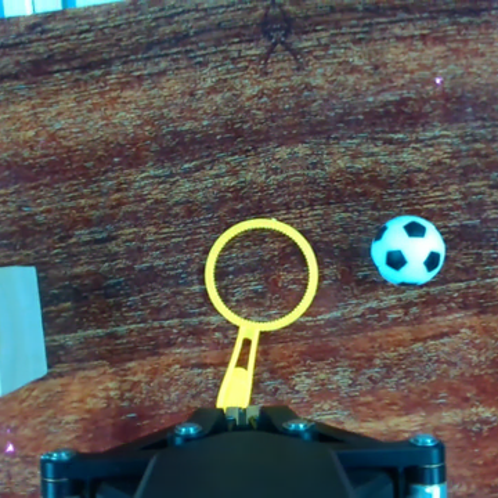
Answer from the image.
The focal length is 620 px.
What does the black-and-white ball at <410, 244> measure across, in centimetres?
Roughly 3.4 centimeters.

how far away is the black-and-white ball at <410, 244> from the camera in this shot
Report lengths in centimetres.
Roughly 29.0 centimeters.

